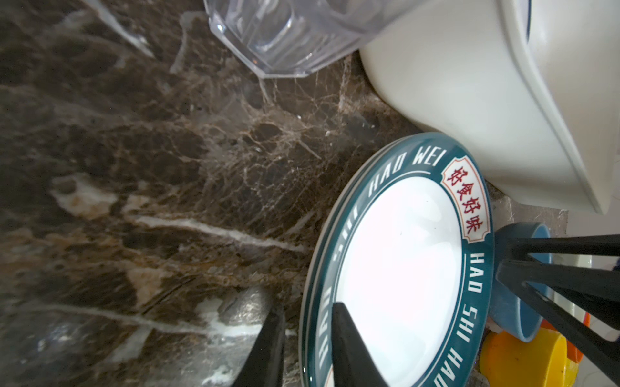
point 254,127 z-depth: 4.2 inches
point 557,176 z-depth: 6.7 inches
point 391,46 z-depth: 4.3 inches
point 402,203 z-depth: 5.8 inches
